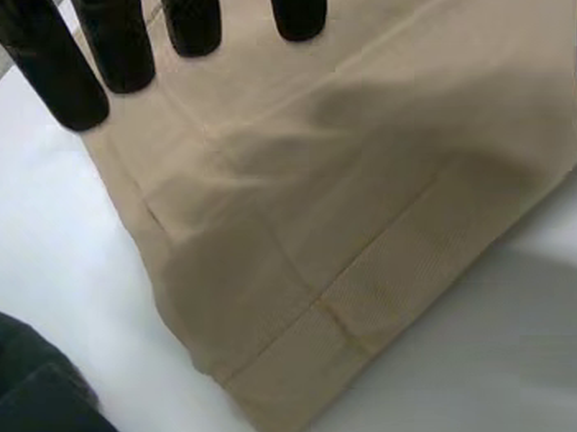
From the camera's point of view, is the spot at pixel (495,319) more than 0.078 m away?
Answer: yes
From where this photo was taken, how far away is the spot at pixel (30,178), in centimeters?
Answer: about 36.1 cm
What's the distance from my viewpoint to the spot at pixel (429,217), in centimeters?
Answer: about 15.6 cm
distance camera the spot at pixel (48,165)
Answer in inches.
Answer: about 14.0 in
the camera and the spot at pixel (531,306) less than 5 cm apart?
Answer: no
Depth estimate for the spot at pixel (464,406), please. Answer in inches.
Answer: about 5.0 in
